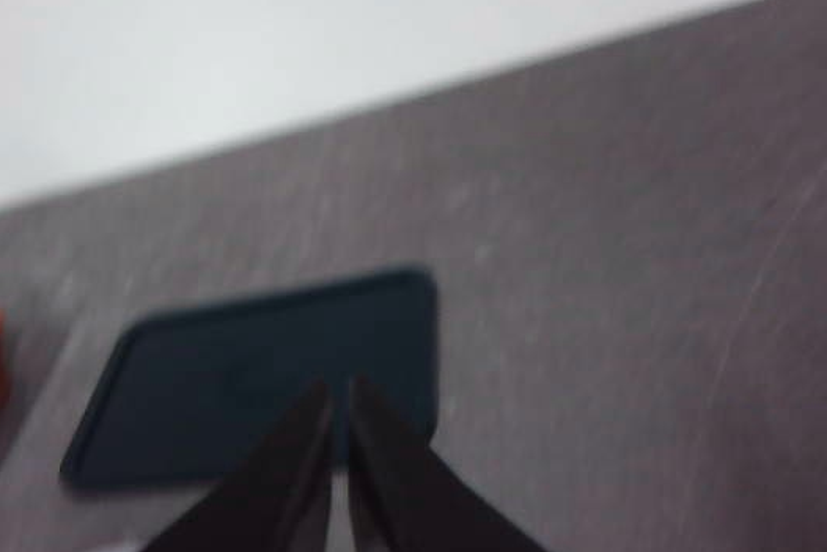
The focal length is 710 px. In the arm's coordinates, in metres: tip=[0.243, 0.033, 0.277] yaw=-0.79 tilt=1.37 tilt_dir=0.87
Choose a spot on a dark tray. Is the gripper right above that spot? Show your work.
Dark tray: at (247, 382)
Where the gripper would land: below the image
Offset right in the image: about -0.165 m
Offset up in the image: about 0.267 m
Image right, in the arm's axes = (cos(yaw), sin(yaw)) = (cos(-0.79), sin(-0.79)) = (0.704, -0.710)
Image up, in the arm's axes = (-sin(yaw), cos(yaw)) = (0.710, 0.704)
Move = offset right * image right + offset up * image up = -0.165 * (0.704, -0.710) + 0.267 * (0.710, 0.704) = (0.073, 0.305) m
Target = tip + move = (0.243, 0.033) + (0.073, 0.305) = (0.316, 0.338) m
Length of the move = sqrt(0.073^2 + 0.305^2) = 0.314 m
Lined up (within 0.02 m)? 0.314 >= 0.02, so no
